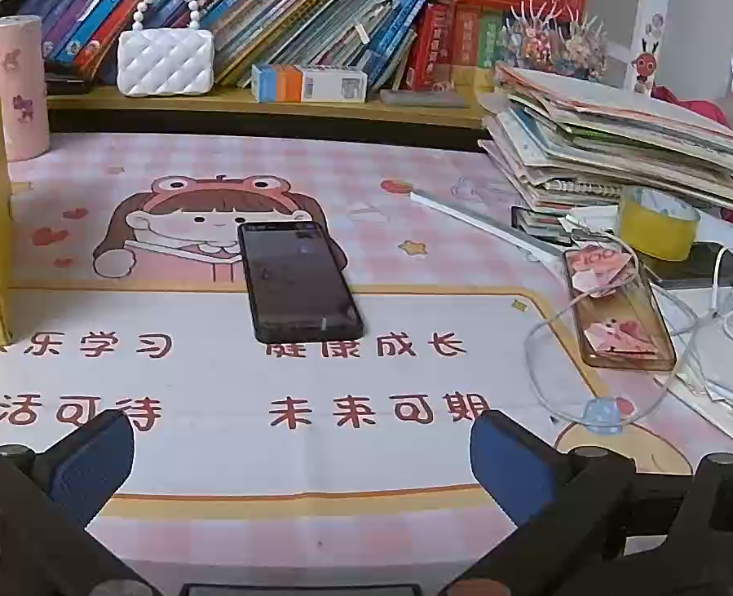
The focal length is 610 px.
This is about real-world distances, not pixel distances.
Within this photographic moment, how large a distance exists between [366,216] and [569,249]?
20.9cm

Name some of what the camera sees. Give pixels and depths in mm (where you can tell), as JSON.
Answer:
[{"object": "white quilted purse", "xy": [165, 58], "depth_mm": 709}, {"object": "clear phone case", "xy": [618, 307]}]

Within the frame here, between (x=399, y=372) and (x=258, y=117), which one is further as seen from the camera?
(x=258, y=117)

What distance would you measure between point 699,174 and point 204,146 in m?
0.587

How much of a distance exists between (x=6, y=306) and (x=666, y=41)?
1.278m

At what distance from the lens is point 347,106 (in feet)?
2.568

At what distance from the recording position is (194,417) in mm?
339

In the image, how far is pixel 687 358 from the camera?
435 millimetres

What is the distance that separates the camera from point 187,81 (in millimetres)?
733

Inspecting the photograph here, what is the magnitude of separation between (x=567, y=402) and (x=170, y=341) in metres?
0.272

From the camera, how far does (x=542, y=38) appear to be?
77.8cm

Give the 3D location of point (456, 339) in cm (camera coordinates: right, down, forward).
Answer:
(6.6, 3.0, 44.1)

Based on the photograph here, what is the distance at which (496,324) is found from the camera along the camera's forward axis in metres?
0.463

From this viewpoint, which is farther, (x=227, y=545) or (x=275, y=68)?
(x=275, y=68)

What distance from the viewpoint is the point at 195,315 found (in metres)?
0.422

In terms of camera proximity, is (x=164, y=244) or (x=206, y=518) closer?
(x=206, y=518)

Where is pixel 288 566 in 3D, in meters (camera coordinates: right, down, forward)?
(-0.035, 0.127, 0.267)

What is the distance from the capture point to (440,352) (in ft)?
1.397
